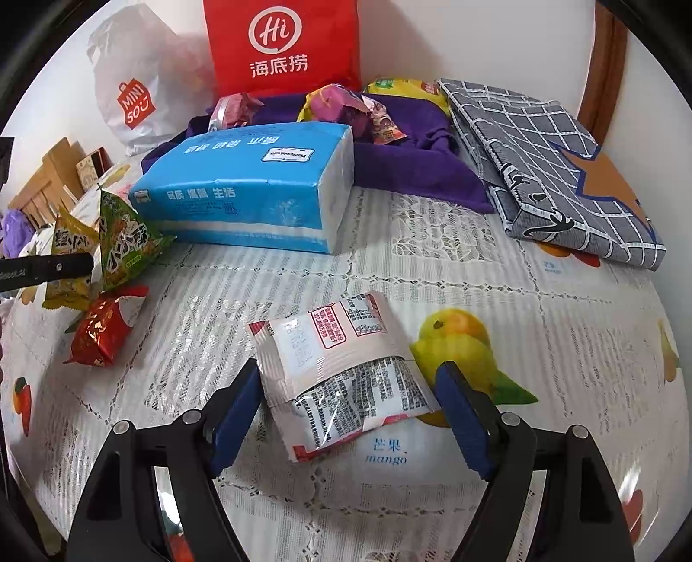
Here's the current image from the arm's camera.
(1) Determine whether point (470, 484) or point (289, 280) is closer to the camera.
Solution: point (470, 484)
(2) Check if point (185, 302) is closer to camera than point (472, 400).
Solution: No.
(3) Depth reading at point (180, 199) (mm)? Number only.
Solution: 136
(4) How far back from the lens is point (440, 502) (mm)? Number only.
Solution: 81
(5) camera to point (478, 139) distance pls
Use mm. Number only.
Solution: 201
